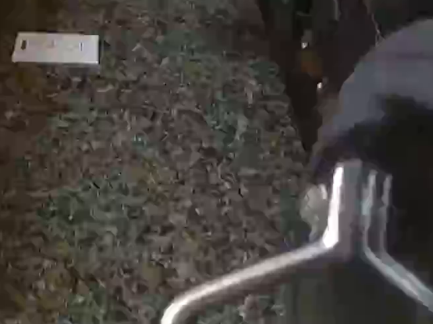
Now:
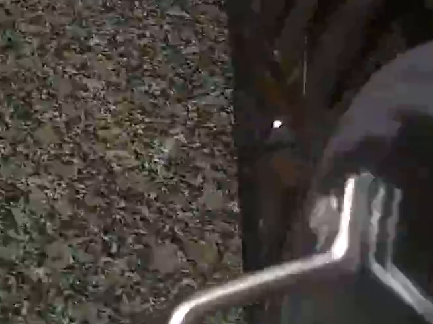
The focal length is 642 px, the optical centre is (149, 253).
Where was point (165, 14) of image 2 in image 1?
[239, 175]
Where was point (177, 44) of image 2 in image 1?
[259, 207]
